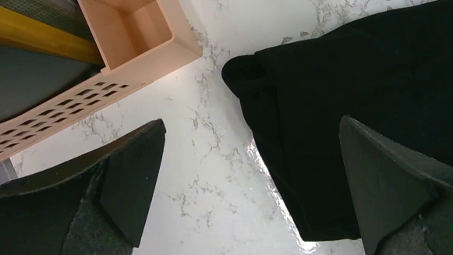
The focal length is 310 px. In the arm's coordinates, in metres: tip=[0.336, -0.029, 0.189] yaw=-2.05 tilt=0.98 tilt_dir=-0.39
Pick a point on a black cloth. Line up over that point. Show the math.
Black cloth: at (413, 72)
Spot straight below the gripper: (273, 121)
Gap right in the image ≈ 0.130 m
Gap up in the image ≈ 0.044 m
Image right, in the arm's axes = (cos(yaw), sin(yaw)) = (cos(-2.05), sin(-2.05)) = (-0.461, -0.887)
Image up, in the arm's axes = (-sin(yaw), cos(yaw)) = (0.887, -0.461)
Move = gap right × image right + gap up × image up = 0.130 × (-0.461, -0.887) + 0.044 × (0.887, -0.461) = (-0.021, -0.136) m
Target = tip + move = (0.336, -0.029) + (-0.021, -0.136) = (0.315, -0.165) m
Distance to move = √((-0.021)² + (-0.136)²) = 0.138 m
Lined up before moving (within 0.02 m)? 0.138 ≥ 0.02, so no
